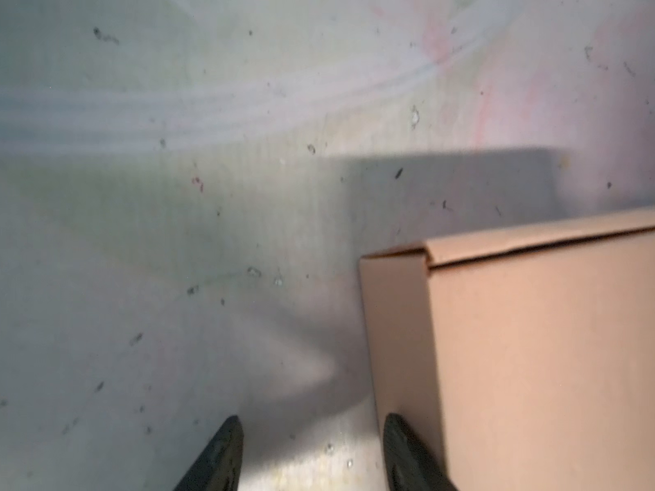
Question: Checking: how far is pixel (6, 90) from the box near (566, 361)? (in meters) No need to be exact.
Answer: 0.19 meters.

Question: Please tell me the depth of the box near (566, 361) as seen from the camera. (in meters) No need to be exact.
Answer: 0.09 meters.

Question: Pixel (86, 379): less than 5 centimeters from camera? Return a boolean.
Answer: False

